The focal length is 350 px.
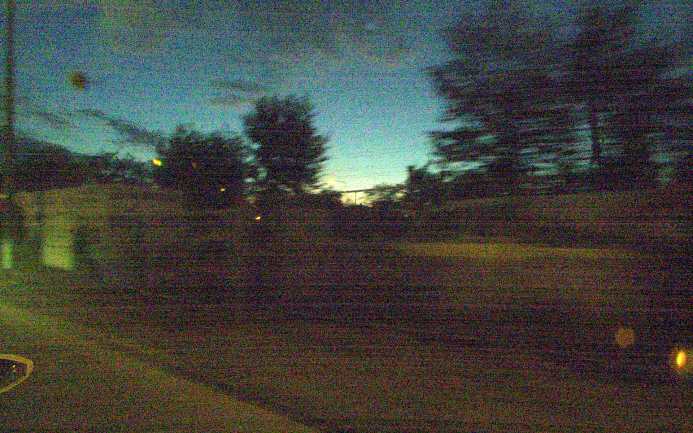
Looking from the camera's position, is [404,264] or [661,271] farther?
[404,264]

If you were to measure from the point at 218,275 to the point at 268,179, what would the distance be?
52.7 ft

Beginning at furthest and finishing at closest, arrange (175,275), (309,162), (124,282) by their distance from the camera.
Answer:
(309,162)
(124,282)
(175,275)

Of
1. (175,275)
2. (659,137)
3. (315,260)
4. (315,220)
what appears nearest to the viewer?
(315,260)

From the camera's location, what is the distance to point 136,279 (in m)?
8.16

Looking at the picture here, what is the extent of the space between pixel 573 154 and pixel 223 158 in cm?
1919

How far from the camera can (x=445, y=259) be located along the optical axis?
4832mm

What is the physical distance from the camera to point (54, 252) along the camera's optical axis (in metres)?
11.1

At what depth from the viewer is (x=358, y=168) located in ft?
110

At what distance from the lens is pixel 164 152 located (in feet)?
95.7

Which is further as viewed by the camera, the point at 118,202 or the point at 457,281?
the point at 118,202

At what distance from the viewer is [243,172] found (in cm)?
2468

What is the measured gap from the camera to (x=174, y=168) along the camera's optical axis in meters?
22.4

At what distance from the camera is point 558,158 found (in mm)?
15112

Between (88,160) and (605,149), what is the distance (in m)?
38.2

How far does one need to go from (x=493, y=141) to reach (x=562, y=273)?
38.3 feet

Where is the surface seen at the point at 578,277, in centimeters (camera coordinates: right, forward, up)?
(253, 388, -57)

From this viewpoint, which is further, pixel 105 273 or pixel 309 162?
pixel 309 162

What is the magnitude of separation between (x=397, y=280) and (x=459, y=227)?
383cm

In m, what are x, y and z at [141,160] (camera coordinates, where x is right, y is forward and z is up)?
(-20.42, 35.17, 5.98)

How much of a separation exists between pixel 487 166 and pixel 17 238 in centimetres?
1822

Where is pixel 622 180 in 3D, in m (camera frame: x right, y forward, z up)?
(10.54, 13.56, 1.57)

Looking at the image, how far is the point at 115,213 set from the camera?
1066 cm
